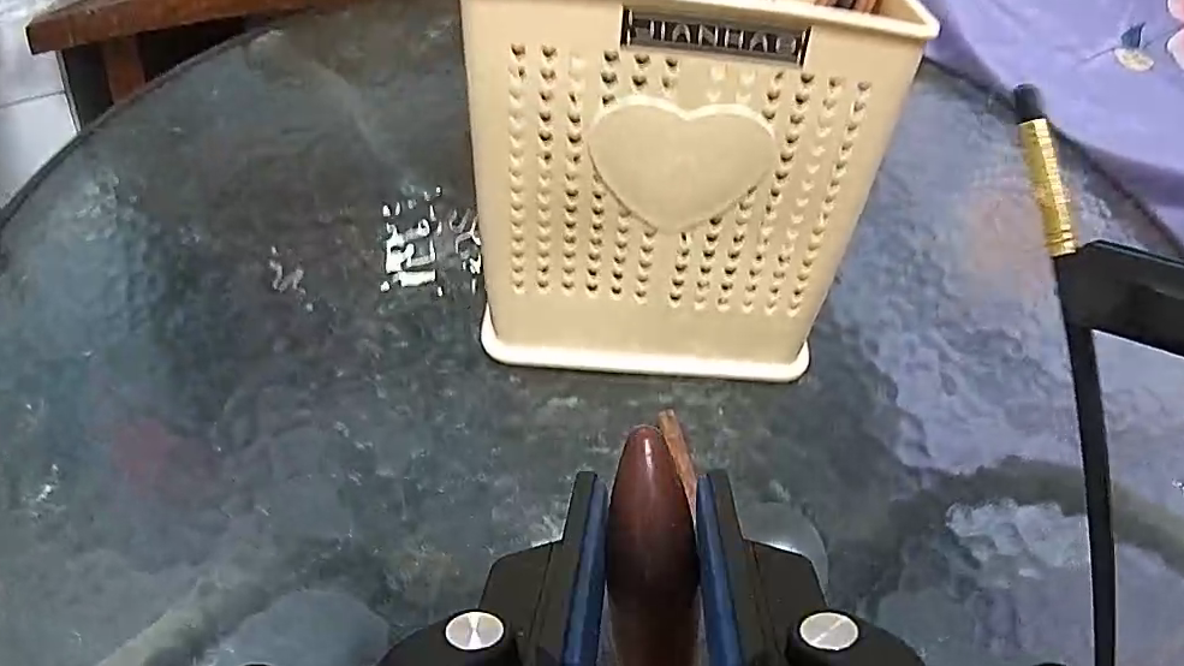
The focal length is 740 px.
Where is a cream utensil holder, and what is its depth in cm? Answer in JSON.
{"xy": [692, 148], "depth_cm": 22.3}
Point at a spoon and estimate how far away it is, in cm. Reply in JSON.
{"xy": [650, 647], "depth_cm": 11.7}
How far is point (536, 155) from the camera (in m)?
0.225
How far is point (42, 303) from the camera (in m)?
0.276
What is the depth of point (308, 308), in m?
0.301
